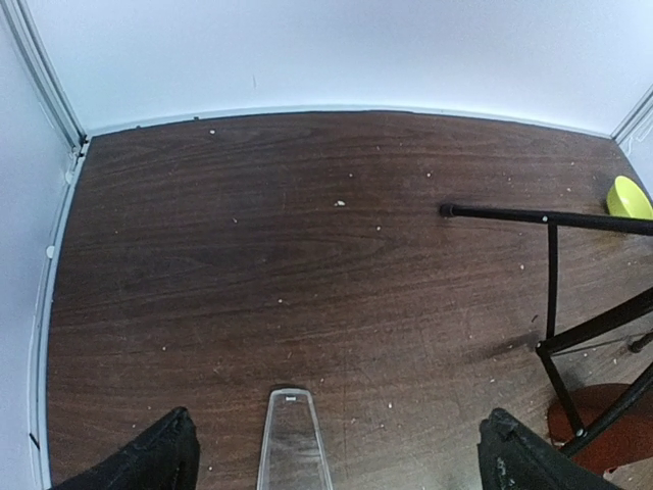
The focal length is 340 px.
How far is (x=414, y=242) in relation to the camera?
1.319ft

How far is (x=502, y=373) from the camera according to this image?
1.113 feet

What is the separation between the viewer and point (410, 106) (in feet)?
1.736

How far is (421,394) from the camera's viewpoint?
321 mm

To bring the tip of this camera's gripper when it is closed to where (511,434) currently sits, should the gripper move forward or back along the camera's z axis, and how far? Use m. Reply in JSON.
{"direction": "back", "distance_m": 0.019}

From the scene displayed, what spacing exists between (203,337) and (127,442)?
0.450 feet

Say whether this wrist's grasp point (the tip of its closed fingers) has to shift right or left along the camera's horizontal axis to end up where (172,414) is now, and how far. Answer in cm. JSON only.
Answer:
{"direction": "left", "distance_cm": 4.7}

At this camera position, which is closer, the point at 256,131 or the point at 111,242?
the point at 111,242

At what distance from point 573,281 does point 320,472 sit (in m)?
0.414

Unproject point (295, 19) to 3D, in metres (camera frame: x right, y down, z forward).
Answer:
(-0.051, -0.305, 0.372)

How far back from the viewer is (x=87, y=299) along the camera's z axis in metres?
0.315

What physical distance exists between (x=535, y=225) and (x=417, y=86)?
0.284 m

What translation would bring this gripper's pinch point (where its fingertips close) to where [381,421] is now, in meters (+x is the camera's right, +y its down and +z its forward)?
(0.043, 0.107, 0.211)

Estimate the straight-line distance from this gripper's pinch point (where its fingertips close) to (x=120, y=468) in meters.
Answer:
0.061

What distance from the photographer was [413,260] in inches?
15.39

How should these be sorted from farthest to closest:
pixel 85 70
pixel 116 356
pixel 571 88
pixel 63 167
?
1. pixel 571 88
2. pixel 63 167
3. pixel 85 70
4. pixel 116 356

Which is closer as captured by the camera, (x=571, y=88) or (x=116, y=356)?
(x=116, y=356)

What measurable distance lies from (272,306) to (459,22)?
1.516 feet

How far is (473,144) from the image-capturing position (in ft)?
1.661

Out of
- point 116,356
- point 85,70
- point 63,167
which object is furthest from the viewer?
point 63,167

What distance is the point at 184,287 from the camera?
1.116ft

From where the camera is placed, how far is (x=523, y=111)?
566mm

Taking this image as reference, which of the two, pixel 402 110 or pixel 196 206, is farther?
pixel 402 110

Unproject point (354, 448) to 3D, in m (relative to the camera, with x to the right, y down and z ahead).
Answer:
(0.018, 0.182, 0.289)

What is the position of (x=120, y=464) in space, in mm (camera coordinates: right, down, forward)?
(-49, 47, 57)

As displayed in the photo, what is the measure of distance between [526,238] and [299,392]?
36.2cm

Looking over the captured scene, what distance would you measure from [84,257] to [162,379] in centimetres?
18.2
